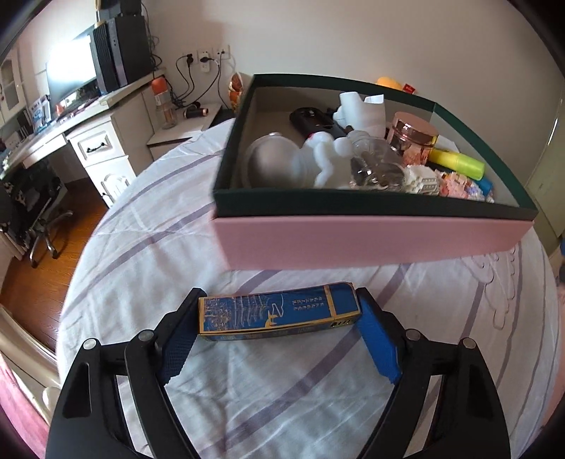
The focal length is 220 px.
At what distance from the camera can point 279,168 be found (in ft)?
0.402

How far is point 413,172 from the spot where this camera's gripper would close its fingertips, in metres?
0.132

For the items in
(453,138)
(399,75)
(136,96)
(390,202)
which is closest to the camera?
(390,202)

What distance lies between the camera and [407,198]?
8.5 cm

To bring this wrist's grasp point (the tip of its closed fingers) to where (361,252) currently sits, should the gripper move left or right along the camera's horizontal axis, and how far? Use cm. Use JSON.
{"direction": "right", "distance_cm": 4.5}

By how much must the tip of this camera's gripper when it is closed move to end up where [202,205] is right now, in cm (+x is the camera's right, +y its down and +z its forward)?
(-5.6, -5.5, 2.5)

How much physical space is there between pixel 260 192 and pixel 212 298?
0.056 m

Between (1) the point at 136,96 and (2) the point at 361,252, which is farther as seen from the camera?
(1) the point at 136,96

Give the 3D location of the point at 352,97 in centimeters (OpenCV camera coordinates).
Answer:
(7.1, -12.8, 17.0)

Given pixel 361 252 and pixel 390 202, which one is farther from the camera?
pixel 361 252

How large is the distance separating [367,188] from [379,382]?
0.373 feet

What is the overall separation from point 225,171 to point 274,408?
11.6 cm

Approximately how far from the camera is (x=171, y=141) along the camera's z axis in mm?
815

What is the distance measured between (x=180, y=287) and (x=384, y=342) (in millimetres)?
109

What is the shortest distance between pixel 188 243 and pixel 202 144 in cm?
13.1

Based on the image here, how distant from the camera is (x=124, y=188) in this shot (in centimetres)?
80.8

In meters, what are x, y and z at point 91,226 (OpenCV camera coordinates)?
(-1.238, -0.040, 1.054)

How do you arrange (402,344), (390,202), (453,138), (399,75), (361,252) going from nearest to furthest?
(402,344) → (390,202) → (361,252) → (453,138) → (399,75)

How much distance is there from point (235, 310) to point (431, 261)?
0.134 meters

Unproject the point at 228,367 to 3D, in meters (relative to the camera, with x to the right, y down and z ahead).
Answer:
(-0.024, 0.066, 0.090)

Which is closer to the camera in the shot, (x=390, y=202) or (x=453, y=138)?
(x=390, y=202)

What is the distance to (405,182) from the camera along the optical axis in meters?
0.141

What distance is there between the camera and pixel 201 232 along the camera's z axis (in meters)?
0.140

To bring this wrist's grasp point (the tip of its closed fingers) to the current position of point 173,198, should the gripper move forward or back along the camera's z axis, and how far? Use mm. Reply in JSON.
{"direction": "forward", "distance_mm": 30}

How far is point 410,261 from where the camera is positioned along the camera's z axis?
4.80 inches

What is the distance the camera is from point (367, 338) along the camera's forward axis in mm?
88

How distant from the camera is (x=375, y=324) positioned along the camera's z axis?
0.081 m
